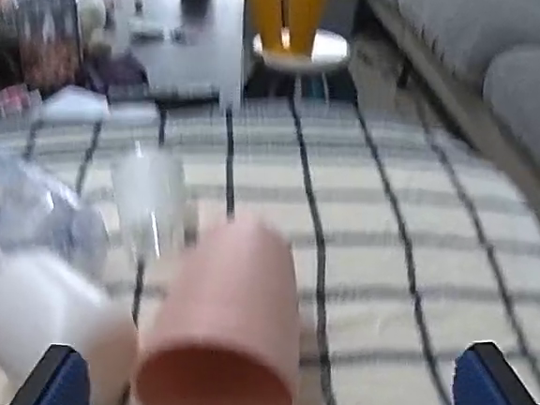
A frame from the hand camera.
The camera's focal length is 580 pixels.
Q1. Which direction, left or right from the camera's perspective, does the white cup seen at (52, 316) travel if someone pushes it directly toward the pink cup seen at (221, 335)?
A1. right

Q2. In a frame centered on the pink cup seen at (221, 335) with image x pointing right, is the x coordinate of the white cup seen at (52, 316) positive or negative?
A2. negative

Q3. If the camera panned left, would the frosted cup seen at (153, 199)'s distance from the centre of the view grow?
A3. no

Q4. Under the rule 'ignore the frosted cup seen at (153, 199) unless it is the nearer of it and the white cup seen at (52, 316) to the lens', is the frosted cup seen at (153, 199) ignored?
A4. yes

